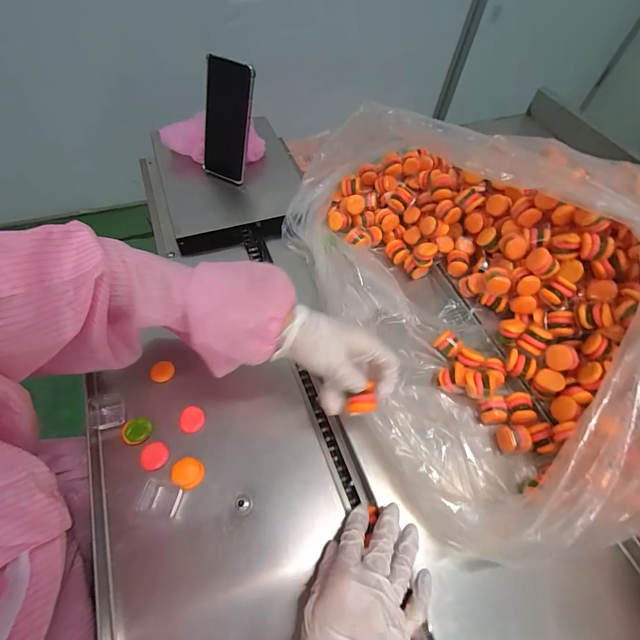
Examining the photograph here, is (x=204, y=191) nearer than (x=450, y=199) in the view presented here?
No

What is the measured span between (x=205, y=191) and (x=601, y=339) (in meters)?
0.625

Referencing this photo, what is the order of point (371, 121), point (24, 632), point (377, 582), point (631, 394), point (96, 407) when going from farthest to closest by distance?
point (371, 121) > point (96, 407) > point (631, 394) > point (377, 582) > point (24, 632)

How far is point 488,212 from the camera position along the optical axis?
1.632 ft

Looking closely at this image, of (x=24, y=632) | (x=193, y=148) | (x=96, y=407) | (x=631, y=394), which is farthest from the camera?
(x=193, y=148)

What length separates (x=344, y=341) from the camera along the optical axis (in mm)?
313

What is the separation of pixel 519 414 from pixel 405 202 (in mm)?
343

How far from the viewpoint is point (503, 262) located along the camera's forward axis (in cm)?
47.0

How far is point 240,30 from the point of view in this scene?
0.950 m

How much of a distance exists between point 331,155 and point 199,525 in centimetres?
51.2

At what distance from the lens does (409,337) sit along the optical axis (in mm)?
451

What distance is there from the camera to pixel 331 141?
20.05 inches

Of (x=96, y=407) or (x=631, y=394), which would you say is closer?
(x=631, y=394)

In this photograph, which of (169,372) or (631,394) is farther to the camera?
(169,372)

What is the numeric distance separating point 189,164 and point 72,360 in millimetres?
407

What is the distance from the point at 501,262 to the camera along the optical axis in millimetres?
471

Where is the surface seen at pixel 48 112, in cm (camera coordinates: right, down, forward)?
(-48.4, -37.0, 62.1)

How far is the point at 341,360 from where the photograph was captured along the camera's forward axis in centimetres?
31.0

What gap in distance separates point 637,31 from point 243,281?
2632 mm

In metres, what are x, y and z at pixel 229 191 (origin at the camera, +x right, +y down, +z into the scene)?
(-0.155, -0.222, 0.599)

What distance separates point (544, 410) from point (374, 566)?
28.0cm

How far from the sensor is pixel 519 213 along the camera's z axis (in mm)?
453

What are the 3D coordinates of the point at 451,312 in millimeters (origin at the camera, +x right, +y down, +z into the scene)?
(191, -10, 507)
